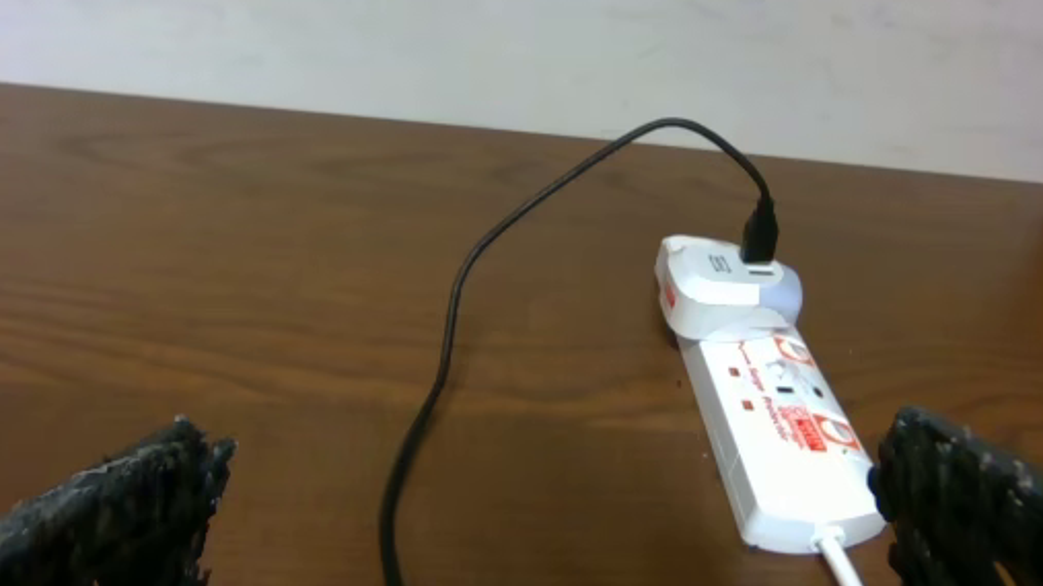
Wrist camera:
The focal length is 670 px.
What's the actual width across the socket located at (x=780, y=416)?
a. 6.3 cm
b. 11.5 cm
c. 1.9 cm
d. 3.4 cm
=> a. 6.3 cm
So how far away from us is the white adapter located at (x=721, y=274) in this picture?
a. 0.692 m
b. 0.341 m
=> b. 0.341 m
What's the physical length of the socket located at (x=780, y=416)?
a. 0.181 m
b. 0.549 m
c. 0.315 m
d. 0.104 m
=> d. 0.104 m
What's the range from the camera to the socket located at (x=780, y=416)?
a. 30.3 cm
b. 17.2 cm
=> a. 30.3 cm
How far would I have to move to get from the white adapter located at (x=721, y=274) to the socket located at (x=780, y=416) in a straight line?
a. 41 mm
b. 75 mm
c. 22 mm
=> b. 75 mm
